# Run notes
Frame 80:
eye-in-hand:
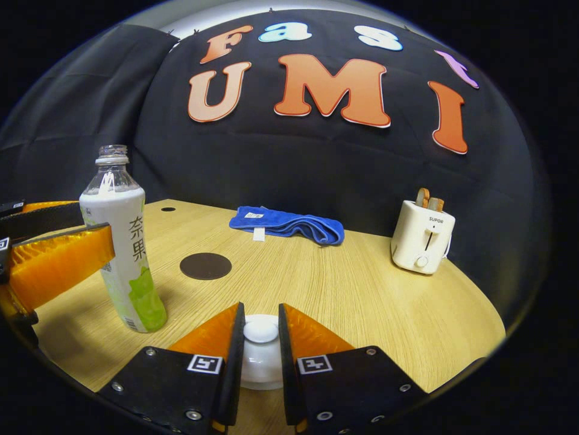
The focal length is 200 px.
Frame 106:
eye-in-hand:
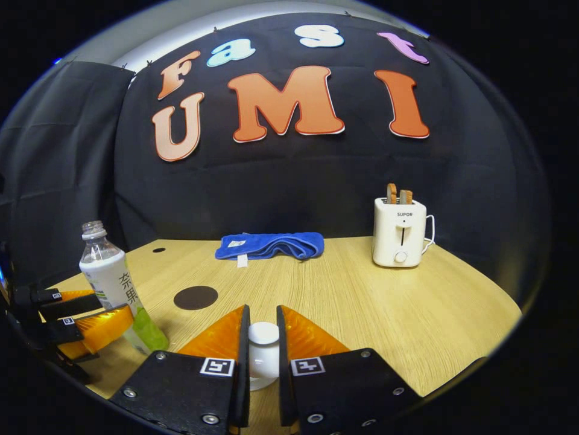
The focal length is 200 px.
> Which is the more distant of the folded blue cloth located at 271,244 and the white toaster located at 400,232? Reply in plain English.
In terms of distance to the camera, between the folded blue cloth located at 271,244 and the white toaster located at 400,232 the larger belongs to the folded blue cloth.
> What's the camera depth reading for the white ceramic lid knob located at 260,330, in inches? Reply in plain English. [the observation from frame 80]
From the lens, the white ceramic lid knob located at 260,330 is about 4.4 inches away.
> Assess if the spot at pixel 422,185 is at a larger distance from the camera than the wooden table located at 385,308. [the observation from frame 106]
Yes.
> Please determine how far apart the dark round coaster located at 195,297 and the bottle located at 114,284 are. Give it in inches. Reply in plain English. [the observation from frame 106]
A string stretched from the dark round coaster located at 195,297 to the bottle located at 114,284 would measure 9.1 inches.
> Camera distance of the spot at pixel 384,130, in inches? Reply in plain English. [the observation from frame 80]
The range from the camera to the spot at pixel 384,130 is 18.6 inches.
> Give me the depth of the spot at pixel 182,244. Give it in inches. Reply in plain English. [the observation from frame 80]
The distance from the camera to the spot at pixel 182,244 is 14.4 inches.
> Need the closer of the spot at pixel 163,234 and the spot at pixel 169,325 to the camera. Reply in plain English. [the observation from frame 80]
Comparing how far the spot at pixel 163,234 and the spot at pixel 169,325 are from the camera, the nearer is the spot at pixel 169,325.
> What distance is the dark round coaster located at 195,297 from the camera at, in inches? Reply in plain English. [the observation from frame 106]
Relative to the camera, the dark round coaster located at 195,297 sits at a depth of 12.5 inches.
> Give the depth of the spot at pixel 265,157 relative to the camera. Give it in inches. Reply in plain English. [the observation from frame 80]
The spot at pixel 265,157 lies at roughly 23.8 inches from the camera.
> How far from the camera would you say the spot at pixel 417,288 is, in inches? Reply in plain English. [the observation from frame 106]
The distance from the camera to the spot at pixel 417,288 is 11.3 inches.
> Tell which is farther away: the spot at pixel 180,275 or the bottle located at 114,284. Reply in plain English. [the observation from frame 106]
Between the spot at pixel 180,275 and the bottle located at 114,284, the object deeper in the scene is the spot at pixel 180,275.
